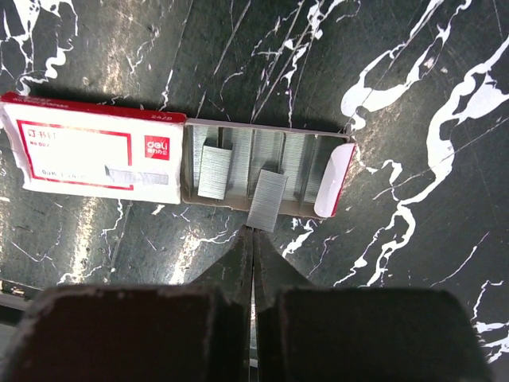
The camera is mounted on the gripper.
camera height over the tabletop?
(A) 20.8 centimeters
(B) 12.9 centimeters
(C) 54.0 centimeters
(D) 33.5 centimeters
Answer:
B
